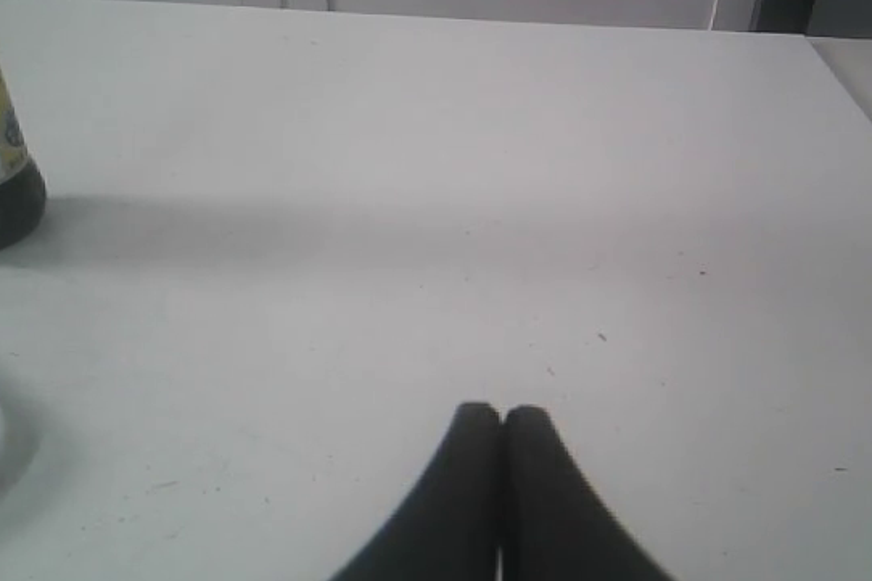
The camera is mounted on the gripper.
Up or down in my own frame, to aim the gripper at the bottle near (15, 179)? Down
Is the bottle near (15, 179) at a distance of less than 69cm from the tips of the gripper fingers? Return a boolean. True
